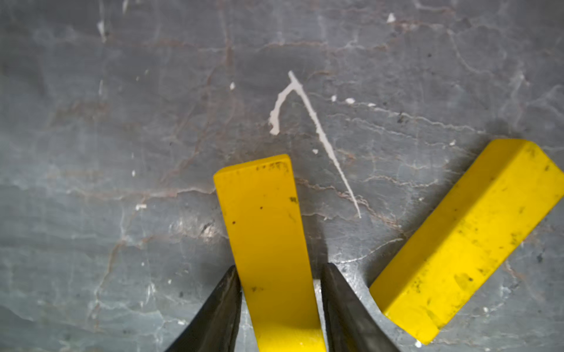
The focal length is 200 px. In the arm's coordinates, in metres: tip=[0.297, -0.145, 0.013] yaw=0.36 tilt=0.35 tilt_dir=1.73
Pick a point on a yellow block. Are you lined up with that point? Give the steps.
Yellow block: at (500, 199)
Spot straight below the gripper: (281, 279)
Error right in the picture: about 0.089 m
Error up in the picture: about 0.040 m
Picture right, in the arm's axes = (cos(yaw), sin(yaw)) = (cos(0.36), sin(0.36)) = (0.936, 0.352)
Picture up, in the arm's axes = (-sin(yaw), cos(yaw)) = (-0.352, 0.936)
Move = error right * picture right + error up * picture up = 0.089 * (0.936, 0.352) + 0.040 * (-0.352, 0.936) = (0.069, 0.069) m
Goal = tip + move = (0.297, -0.145) + (0.069, 0.069) = (0.366, -0.076) m
Length of the move = sqrt(0.069^2 + 0.069^2) = 0.098 m
Lined up (within 0.02 m)? 0.098 >= 0.02, so no
